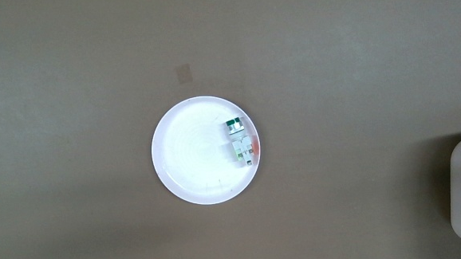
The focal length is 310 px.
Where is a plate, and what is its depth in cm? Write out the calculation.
Pixel: (195, 162)
Endpoints: (151, 150), (259, 150)
Size in the image = 259 − 151 = 108 px
Physical size ≈ 18.6 cm
Depth = focal length × physical size ÷ size in the image = 310 × 18.6 ÷ 108 = 53.4 cm
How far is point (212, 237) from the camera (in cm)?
57.2
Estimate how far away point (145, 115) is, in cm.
53.6
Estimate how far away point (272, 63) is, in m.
0.517
